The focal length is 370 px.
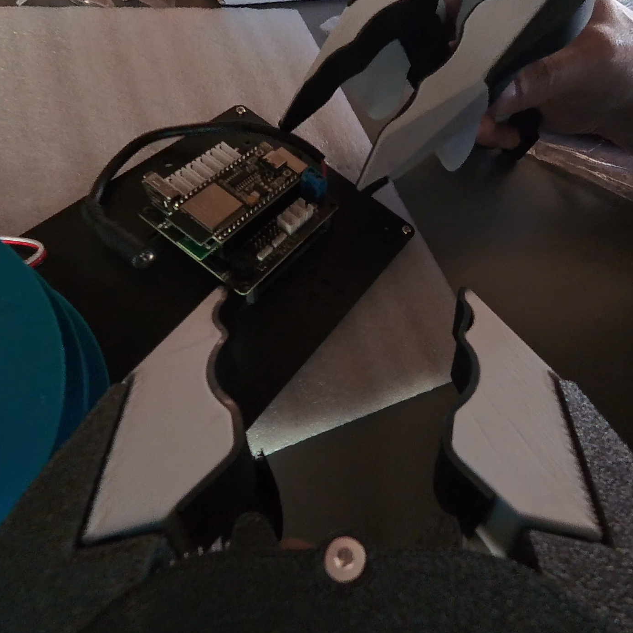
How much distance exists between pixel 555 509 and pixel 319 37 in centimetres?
34.5

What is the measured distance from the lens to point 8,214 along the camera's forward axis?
18.7 centimetres

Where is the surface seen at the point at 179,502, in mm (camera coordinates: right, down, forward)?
(-23, 31, 64)

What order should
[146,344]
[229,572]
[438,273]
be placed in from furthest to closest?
[438,273]
[146,344]
[229,572]

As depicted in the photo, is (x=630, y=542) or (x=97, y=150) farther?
(x=97, y=150)

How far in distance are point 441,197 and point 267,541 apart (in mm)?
227

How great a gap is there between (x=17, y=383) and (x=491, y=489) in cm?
9.6

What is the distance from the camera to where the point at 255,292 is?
6.63 inches

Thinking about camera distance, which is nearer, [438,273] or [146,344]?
[146,344]

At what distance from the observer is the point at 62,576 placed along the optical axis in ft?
0.184

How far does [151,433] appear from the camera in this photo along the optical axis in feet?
0.255

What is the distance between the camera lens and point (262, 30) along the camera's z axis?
0.279 meters

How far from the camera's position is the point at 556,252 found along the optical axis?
0.225 metres

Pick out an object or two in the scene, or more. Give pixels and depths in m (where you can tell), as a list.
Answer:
- black base plate (367,244): 0.195 m
- black cable (98,213)
- stacked circuit board (235,211): 0.154 m

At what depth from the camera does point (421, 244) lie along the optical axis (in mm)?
213

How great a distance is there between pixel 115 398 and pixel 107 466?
0.062 feet

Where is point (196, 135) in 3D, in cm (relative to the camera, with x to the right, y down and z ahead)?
(-6.5, -10.0, 21.1)

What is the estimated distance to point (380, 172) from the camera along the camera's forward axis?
15.8cm
